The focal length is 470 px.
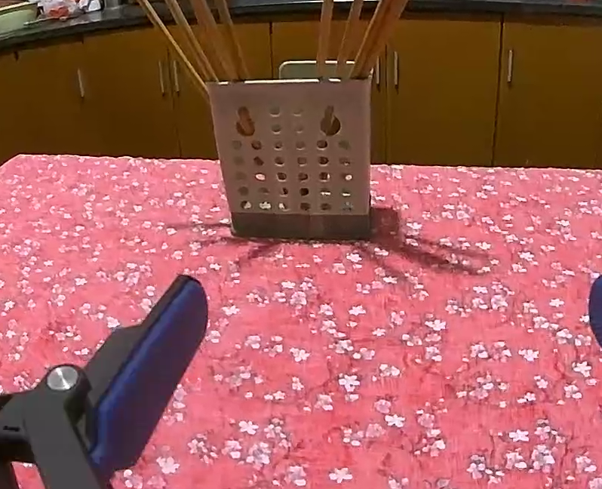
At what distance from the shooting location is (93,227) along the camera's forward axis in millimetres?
455

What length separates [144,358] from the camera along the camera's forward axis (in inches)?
3.56

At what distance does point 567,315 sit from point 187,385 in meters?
0.262

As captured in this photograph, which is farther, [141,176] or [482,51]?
[482,51]

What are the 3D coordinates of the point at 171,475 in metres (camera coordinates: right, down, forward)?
(-0.075, 0.127, 0.225)

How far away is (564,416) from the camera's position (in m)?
0.223

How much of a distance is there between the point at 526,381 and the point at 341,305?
14.1cm

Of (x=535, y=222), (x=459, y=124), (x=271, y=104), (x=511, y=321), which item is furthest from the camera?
(x=459, y=124)

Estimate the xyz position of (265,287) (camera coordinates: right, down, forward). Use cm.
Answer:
(-2.8, 3.4, 36.0)

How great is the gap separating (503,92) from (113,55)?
1.404 m

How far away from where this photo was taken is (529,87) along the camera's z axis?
1348 mm

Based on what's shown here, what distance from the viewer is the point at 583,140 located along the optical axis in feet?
4.644

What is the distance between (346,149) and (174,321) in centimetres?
28.5

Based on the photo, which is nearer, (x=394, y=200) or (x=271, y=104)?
(x=271, y=104)

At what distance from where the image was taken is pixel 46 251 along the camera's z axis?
0.416 m

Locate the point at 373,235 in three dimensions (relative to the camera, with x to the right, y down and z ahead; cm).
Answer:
(6.4, -0.8, 41.1)

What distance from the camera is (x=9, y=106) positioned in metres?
1.591

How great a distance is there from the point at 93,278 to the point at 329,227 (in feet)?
0.707

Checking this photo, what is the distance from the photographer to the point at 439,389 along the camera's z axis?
26.0 centimetres

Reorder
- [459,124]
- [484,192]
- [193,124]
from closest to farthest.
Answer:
[484,192] < [459,124] < [193,124]

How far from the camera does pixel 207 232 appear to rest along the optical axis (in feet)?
1.433

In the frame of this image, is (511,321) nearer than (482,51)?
Yes

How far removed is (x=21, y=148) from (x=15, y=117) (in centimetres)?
13.2
